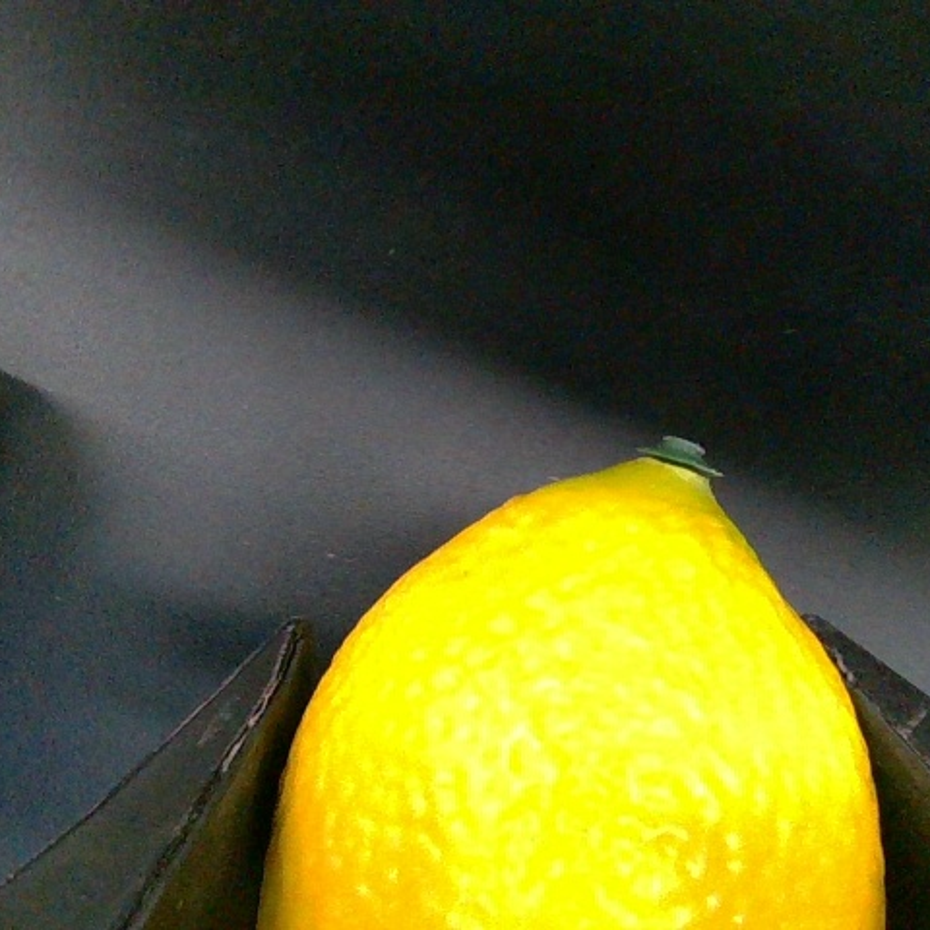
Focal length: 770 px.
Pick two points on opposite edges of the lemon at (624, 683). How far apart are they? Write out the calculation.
Physical span ≈ 5.3 cm
Endpoints: (318, 683), (843, 683)
Span in the image = 843 - 318 = 525 px
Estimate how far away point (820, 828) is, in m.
0.069
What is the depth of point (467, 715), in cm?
6.7
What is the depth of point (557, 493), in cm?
8.4
